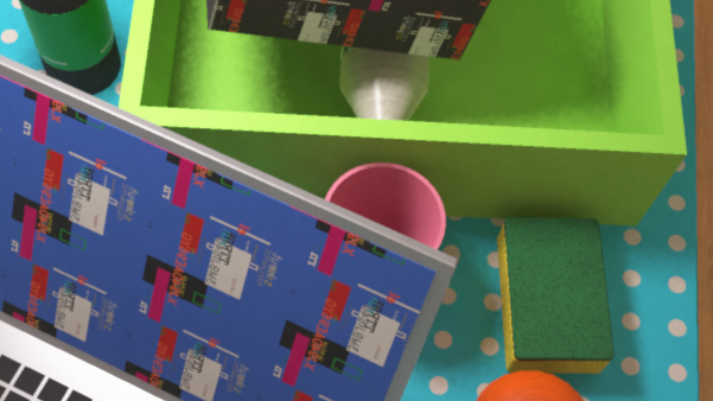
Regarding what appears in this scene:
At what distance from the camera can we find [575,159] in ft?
2.486

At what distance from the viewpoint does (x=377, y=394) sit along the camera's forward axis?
2.272ft

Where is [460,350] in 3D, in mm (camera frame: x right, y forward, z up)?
(75, 806, -108)

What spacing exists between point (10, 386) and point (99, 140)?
20.9 cm

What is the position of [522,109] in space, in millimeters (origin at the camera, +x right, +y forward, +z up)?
(132, 889, 72)

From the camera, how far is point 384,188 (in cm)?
78.4

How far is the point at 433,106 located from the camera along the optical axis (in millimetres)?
886

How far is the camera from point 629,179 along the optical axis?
0.783 m

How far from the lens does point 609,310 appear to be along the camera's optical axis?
0.825 meters

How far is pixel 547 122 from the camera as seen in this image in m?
0.885

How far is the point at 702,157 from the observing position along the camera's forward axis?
1690 mm

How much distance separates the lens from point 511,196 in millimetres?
814

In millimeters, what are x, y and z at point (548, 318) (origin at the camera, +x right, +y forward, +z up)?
(134, 780, -82)
